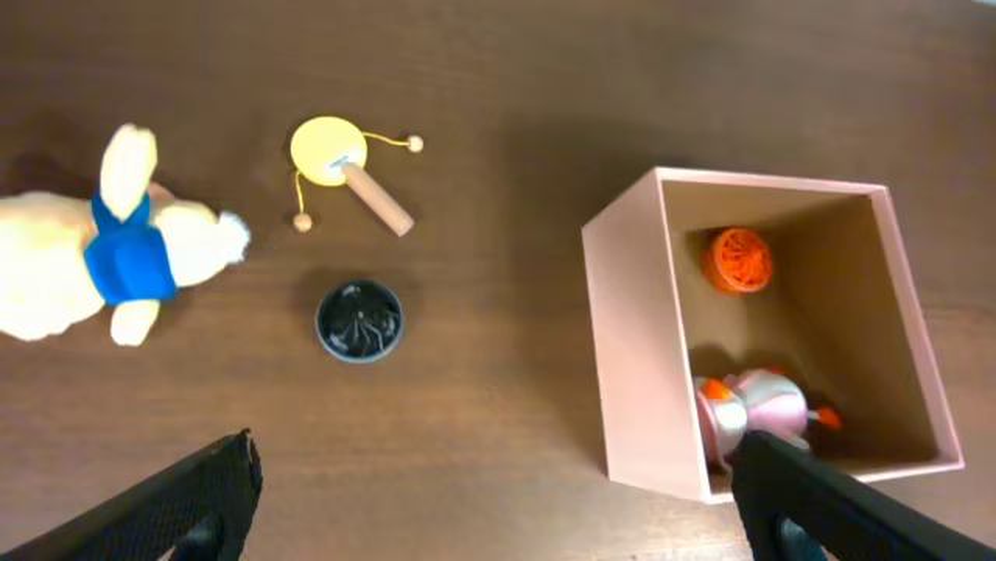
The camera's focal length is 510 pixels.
the black disc side relative to gripper (left/right):
Left
end effector lateral offset to the container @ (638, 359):
Right by 87 mm
the plush offset from gripper (L/R):
Left by 203 mm
